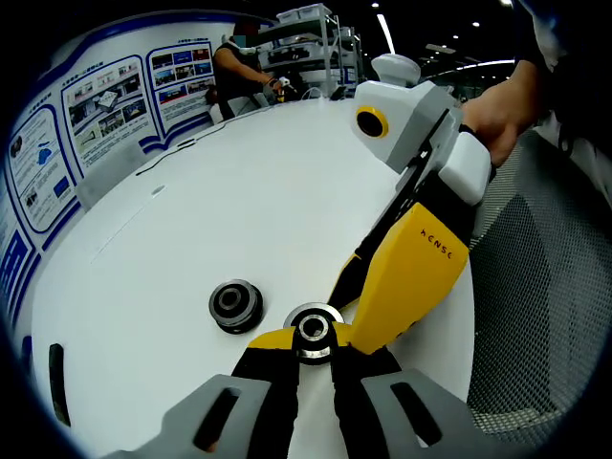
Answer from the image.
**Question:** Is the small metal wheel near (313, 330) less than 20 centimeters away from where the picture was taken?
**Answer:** Yes

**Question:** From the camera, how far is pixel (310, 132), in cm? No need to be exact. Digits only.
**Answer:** 54

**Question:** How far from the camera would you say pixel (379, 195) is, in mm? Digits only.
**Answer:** 261

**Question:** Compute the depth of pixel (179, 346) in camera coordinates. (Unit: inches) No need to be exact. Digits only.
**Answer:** 5

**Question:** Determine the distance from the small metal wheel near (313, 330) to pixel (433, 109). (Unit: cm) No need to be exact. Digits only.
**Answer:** 17

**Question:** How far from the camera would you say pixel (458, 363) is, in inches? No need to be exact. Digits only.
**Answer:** 4

